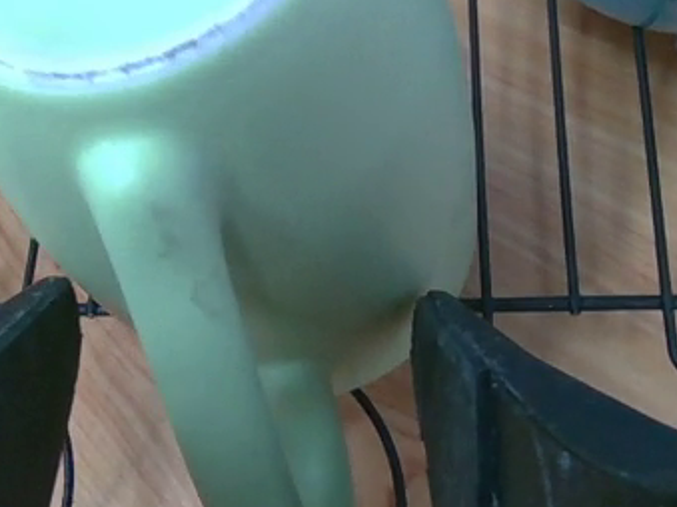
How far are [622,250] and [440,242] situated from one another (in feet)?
0.249

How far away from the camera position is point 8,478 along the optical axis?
107mm

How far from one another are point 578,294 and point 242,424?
0.115m

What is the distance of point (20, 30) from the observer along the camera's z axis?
99mm

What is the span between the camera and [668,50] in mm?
223

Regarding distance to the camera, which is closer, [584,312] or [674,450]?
[674,450]

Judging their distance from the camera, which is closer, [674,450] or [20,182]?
[674,450]

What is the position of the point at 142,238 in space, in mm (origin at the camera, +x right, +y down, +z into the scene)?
(-24, -2, 102)

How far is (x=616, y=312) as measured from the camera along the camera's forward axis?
20.2 cm

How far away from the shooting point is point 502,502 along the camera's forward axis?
3.44 inches

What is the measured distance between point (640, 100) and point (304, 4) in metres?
0.144

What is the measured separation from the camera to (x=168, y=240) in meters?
0.102

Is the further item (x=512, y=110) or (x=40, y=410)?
(x=512, y=110)

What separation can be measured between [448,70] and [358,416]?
0.315ft

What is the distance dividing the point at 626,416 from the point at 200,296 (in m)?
0.050

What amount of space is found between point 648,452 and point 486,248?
133mm

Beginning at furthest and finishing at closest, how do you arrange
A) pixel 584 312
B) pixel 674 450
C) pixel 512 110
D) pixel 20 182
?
pixel 512 110 > pixel 584 312 > pixel 20 182 > pixel 674 450

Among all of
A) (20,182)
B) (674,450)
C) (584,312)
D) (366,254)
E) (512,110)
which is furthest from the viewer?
(512,110)

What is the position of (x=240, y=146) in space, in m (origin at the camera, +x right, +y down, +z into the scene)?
(-0.012, -0.013, 0.105)

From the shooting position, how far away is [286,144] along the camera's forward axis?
0.356ft

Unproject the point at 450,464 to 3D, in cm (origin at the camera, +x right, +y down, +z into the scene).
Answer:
(1.4, 2.6, 11.2)

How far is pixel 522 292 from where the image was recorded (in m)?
0.207

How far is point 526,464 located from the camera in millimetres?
80
